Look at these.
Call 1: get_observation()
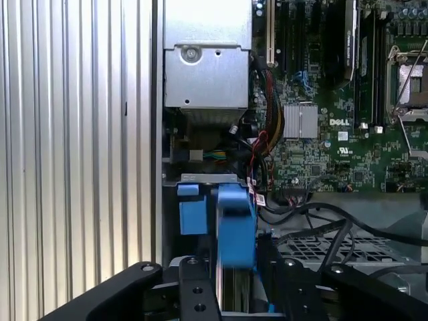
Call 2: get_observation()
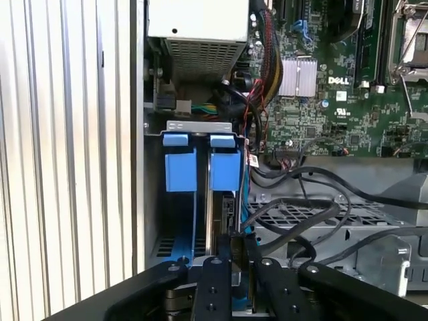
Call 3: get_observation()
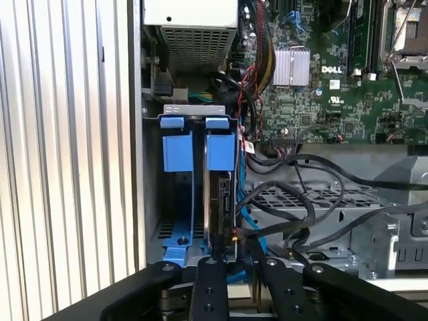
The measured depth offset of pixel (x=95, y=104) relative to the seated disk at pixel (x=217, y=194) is 4.8 inches.
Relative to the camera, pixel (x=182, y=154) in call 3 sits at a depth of 7.6 inches.
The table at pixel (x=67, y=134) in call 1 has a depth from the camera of 13.9 inches.
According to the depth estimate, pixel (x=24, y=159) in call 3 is 12.8 inches from the camera.
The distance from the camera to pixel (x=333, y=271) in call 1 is 4.0 inches.
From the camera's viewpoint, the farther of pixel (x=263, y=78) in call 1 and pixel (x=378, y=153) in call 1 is pixel (x=378, y=153) in call 1.
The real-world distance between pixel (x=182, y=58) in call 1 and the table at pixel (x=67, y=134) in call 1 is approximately 9.3 inches.
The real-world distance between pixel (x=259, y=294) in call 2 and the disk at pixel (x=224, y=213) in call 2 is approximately 3.9 inches.
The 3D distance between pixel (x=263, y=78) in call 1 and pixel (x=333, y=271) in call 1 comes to 8.5 inches.
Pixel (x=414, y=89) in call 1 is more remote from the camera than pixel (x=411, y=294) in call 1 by 2.9 inches.
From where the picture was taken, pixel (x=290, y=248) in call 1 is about 12.3 inches away.
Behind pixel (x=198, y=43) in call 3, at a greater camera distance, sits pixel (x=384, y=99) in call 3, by 5.3 inches.
